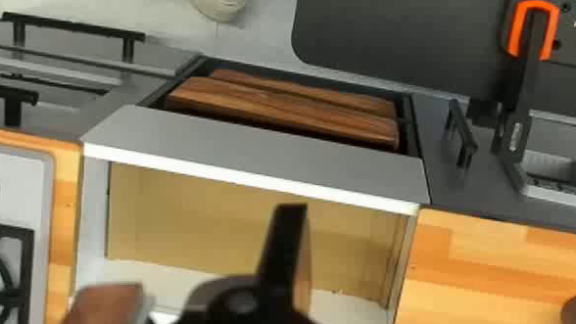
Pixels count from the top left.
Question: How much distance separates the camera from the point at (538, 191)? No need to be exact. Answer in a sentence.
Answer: Judging by eye, the point at (538, 191) is 31in from the camera.

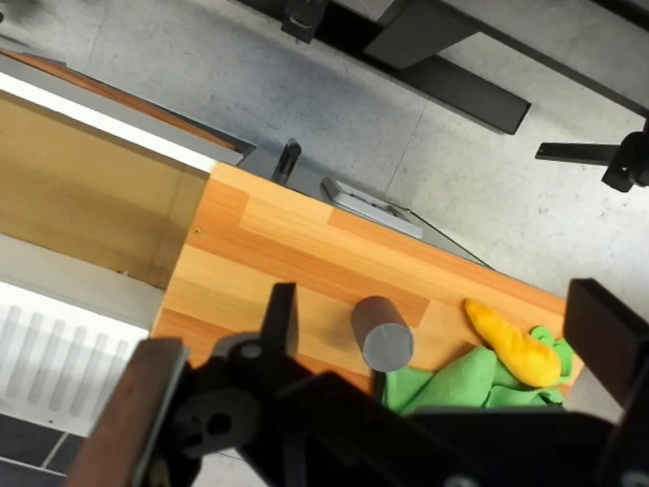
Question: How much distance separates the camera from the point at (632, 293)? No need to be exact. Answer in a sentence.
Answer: Judging by eye, the point at (632, 293) is 47in from the camera.

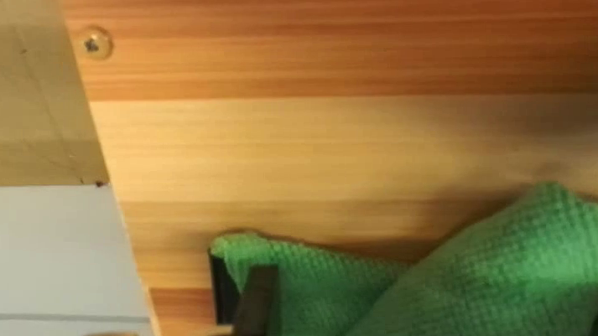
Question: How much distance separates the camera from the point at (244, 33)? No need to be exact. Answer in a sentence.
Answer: Judging by eye, the point at (244, 33) is 6in from the camera.

